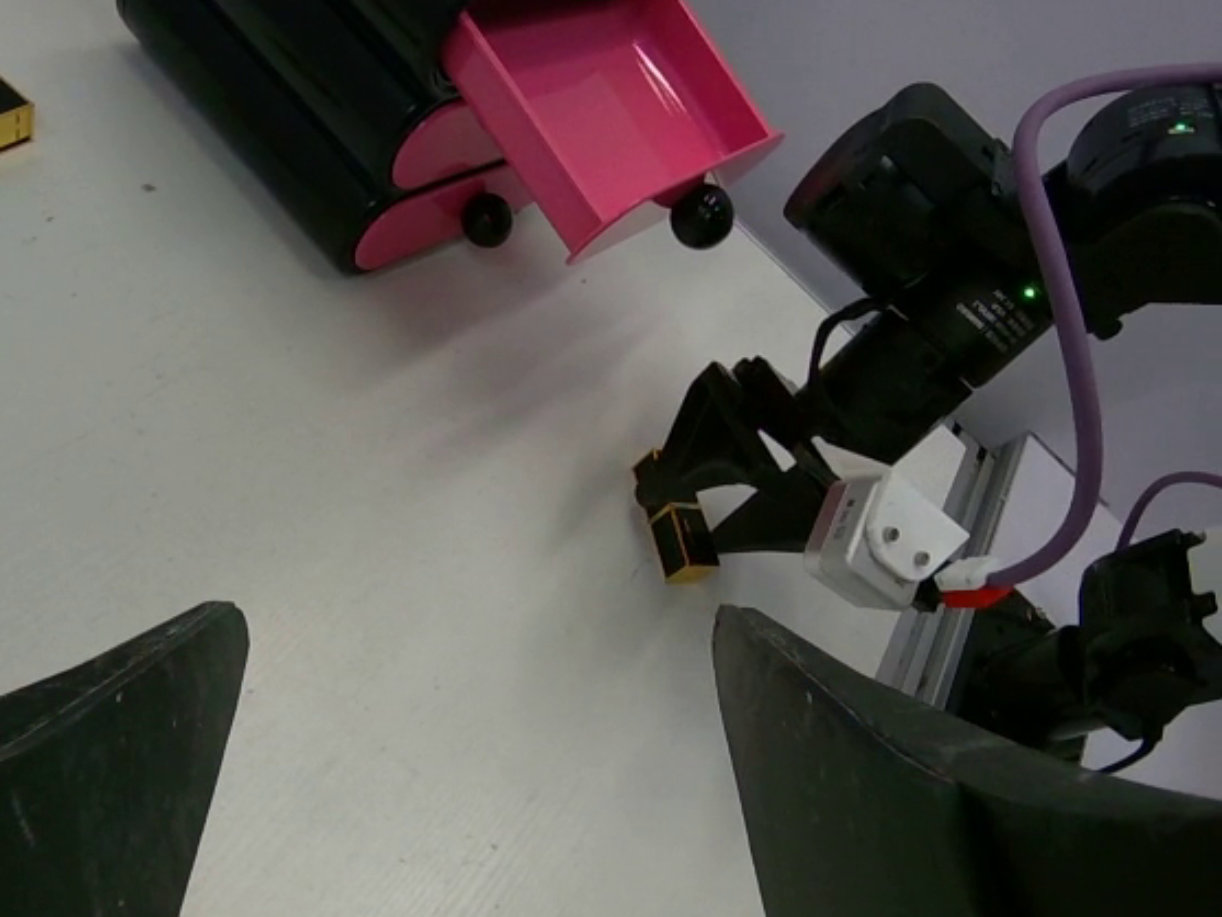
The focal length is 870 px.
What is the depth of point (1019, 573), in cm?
32.9
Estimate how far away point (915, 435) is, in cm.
38.4
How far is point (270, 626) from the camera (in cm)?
36.6
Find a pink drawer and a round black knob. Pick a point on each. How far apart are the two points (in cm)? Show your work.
Pink drawer: at (606, 97), depth: about 43.9 cm
Round black knob: at (700, 218), depth: about 42.4 cm
Gap in the image plane: about 8.1 cm
Depth gap = 43.9 - 42.4 = 1.5 cm
Distance = sqrt(gap in the image plane^2 + depth gap^2) = sqrt(8.1^2 + 1.5^2) = 8.2 cm
